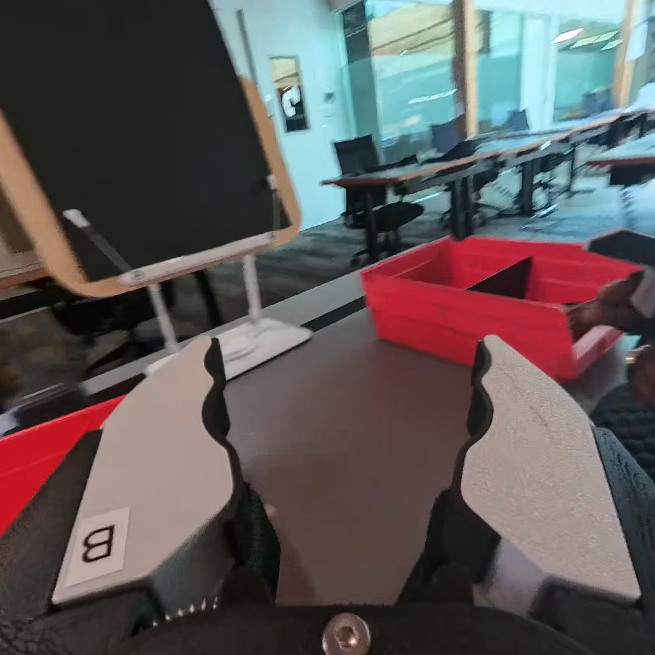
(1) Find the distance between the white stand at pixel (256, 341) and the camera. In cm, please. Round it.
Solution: 65 centimetres
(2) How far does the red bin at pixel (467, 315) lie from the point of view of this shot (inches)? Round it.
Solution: 17 inches
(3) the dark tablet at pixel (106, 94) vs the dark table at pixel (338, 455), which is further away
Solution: The dark tablet
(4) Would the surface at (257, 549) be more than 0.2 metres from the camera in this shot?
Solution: Yes
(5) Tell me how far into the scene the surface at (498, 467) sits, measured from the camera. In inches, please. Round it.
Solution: 3 inches
